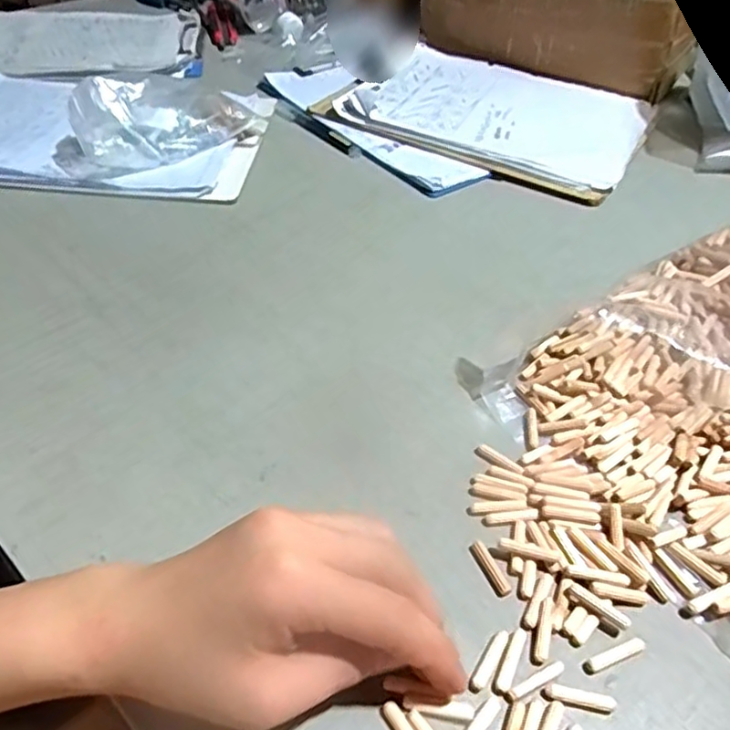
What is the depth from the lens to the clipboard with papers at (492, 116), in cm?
71.4
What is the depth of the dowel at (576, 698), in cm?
28.0
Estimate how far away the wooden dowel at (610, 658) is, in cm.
29.4
